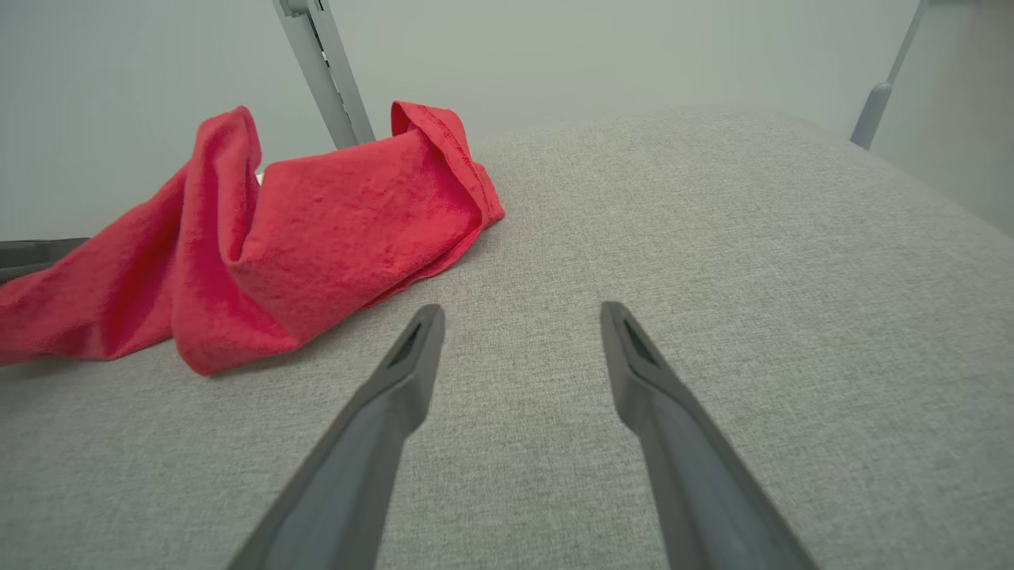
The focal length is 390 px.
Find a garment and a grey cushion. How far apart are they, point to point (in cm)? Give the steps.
Garment: pixel (241, 262), depth ≈ 16.3 cm
Grey cushion: pixel (811, 282), depth ≈ 19.9 cm
Gap across the image ≈ 27.0 cm
Depth gap = 19.9 - 16.3 = 3.6 cm
Total distance = sqrt(gap across the image^2 + depth gap^2) = sqrt(27.0^2 + 3.6^2) = 27.2 cm
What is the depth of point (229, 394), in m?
0.184
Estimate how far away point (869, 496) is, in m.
0.129
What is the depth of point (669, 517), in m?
0.064
